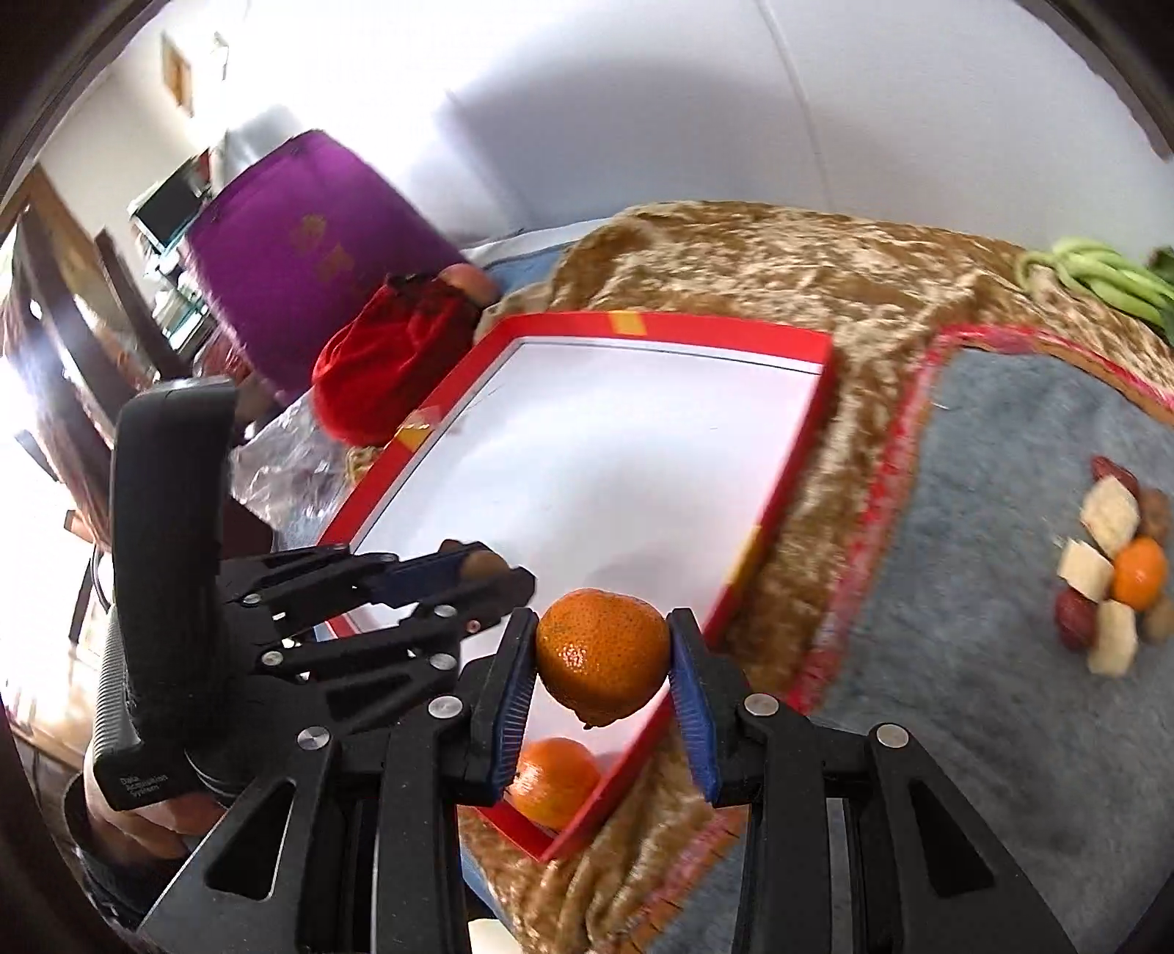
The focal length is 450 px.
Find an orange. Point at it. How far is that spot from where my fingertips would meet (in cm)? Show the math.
Where the fingertips would meet: at (603, 627), depth ≈ 12.9 cm
Orange: at (601, 647), depth ≈ 10.0 cm
Forward = object depth − fingertip depth = 10.0 − 12.9 = -2.9 cm
Right of the fingertips ≈ -0.1 cm
Down from the fingertips ≈ -0.3 cm
Straight-line distance = √(forward² + right² + down²) = √((-2.9)² + (-0.1)² + (-0.3)²) = 2.9 cm
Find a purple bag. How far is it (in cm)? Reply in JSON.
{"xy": [299, 240], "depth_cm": 32.2}
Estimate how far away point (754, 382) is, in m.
0.230
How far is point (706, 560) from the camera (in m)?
0.188
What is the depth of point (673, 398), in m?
0.250
